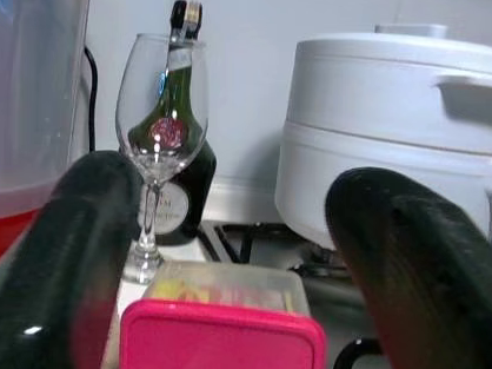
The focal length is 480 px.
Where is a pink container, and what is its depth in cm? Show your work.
Pixel: (220, 358)
Opposite edges: (119, 344), (326, 344)
Size in the image = 326 - 119 = 207 px
Physical size ~ 9.1 cm
Distance from the camera = focal length * physical size / size in the image = 480 * 9.1 / 207 = 21.1 cm
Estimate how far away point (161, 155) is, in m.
0.39
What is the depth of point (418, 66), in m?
0.34
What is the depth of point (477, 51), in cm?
33.8
